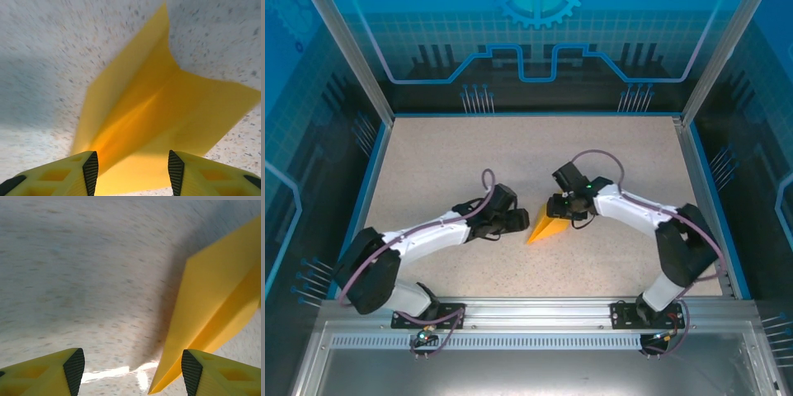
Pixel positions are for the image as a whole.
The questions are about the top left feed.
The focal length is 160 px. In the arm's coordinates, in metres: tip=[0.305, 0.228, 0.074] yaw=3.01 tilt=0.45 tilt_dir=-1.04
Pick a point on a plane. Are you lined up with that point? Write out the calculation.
Plane: at (162, 110)
Spot straight below the gripper: (152, 127)
Offset right in the picture ≈ 0.010 m
Offset up in the picture ≈ 0.017 m
Picture right, in the arm's axes = (cos(yaw), sin(yaw)) = (cos(3.01), sin(3.01)) = (-0.991, 0.131)
Picture up, in the arm's axes = (-sin(yaw), cos(yaw)) = (-0.131, -0.991)
Move = offset right * picture right + offset up * picture up = 0.010 * (-0.991, 0.131) + 0.017 * (-0.131, -0.991) = (-0.012, -0.016) m
Goal = tip + move = (0.305, 0.228) + (-0.012, -0.016) = (0.293, 0.212) m
Distance to move = sqrt((-0.012)^2 + (-0.016)^2) = 0.02000 m
Lined up (within 0.02 m)? 0.02000 >= 0.02, so no
